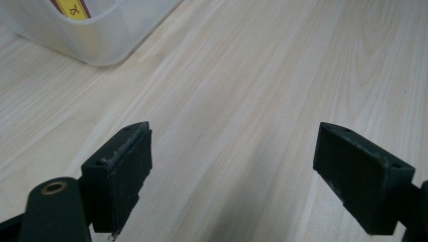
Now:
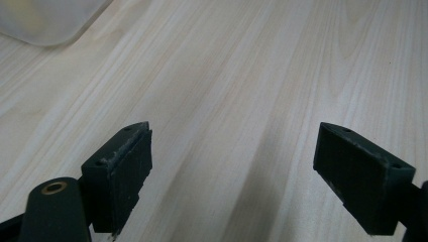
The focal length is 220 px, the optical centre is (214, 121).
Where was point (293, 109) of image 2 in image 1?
[313, 129]
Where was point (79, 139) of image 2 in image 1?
hidden
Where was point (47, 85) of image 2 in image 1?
[100, 98]
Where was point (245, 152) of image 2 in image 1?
[269, 166]
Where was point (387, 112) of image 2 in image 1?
[403, 136]
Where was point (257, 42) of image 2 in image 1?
[281, 69]
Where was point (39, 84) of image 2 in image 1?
[93, 97]
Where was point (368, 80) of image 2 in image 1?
[384, 106]
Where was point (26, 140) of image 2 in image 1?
[81, 144]
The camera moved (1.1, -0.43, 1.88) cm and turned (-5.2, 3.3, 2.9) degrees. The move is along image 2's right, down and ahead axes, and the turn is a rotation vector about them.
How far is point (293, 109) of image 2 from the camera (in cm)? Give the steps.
In image 1: (313, 129)
Lens distortion: small
With the camera's turn undone = (313, 129) rotated by (5.2, -3.3, -2.9) degrees = (298, 104)
Shift in x = 298 - 293 = 5 px, too small to triangulate
Depth by eye ≈ 14.9 cm
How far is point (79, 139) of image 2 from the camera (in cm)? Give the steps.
In image 1: hidden, so can't triangulate
Depth by eye ≈ 13.3 cm
